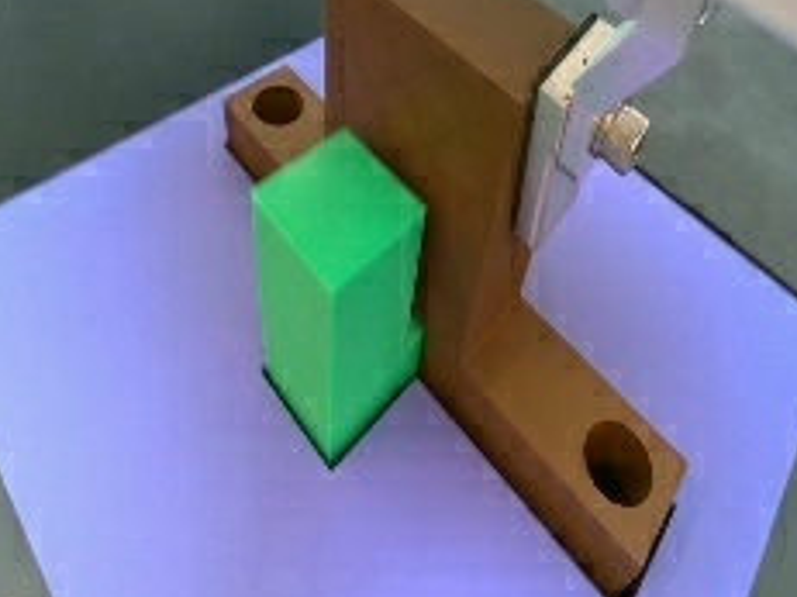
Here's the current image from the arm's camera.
The distance from the camera to the green U-shaped block is 5 inches.
